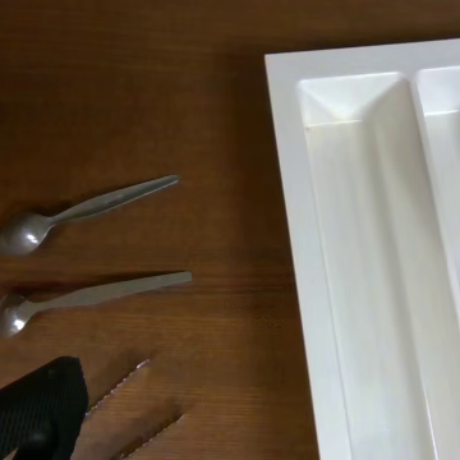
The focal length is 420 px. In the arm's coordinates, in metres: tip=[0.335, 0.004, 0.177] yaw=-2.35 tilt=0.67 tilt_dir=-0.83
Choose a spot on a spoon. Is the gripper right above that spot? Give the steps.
Spoon: at (23, 234)
Going straight down, the gripper lands at: (272, 341)
Gap right in the picture ≈ -0.166 m
Gap up in the picture ≈ 0.068 m
Picture right, in the arm's axes = (cos(yaw), sin(yaw)) = (cos(-2.35), sin(-2.35)) = (-0.703, -0.711)
Picture up, in the arm's axes = (-sin(yaw), cos(yaw)) = (0.711, -0.703)
Move = gap right × picture right + gap up × picture up = -0.166 × (-0.703, -0.711) + 0.068 × (0.711, -0.703) = (0.165, 0.070) m
Target = tip + move = (0.335, 0.004) + (0.165, 0.070) = (0.500, 0.074) m
Length of the move = √(0.165² + 0.070²) = 0.179 m
Lined up (within 0.02 m)? 0.179 ≥ 0.02, so no
